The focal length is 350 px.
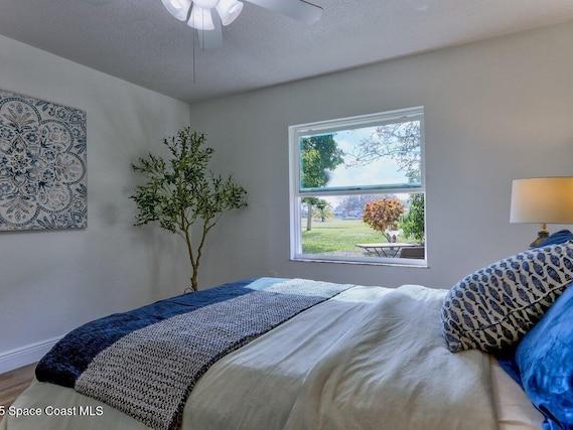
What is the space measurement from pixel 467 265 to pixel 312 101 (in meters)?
1.99

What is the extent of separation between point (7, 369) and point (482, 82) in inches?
162

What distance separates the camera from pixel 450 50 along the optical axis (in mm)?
2784

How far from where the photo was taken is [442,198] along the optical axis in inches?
112

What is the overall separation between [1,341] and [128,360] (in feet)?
6.95

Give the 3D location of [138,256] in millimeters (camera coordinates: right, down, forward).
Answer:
(-1477, 413, 3536)

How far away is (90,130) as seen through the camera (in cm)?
312

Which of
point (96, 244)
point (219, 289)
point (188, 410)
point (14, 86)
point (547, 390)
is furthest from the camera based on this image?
point (96, 244)

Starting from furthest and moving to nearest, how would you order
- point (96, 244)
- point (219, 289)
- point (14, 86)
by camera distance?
point (96, 244) > point (14, 86) > point (219, 289)

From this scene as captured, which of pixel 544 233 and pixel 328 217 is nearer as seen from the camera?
pixel 544 233

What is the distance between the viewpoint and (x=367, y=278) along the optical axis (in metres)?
3.15

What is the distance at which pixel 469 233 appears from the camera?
274 centimetres

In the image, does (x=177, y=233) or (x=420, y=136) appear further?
(x=177, y=233)

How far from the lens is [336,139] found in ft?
11.2

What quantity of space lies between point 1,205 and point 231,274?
2.05 metres

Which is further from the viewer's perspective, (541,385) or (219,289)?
(219,289)

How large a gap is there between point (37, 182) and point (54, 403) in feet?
6.86

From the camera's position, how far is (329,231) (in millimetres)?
3499

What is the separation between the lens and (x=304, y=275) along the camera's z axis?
11.3 feet

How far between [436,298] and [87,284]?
2.82m

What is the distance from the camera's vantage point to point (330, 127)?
340 centimetres

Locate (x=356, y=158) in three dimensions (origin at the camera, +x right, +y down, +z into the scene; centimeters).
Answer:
(66, -53, 332)

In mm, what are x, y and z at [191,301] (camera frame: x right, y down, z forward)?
(-476, 436, 1780)
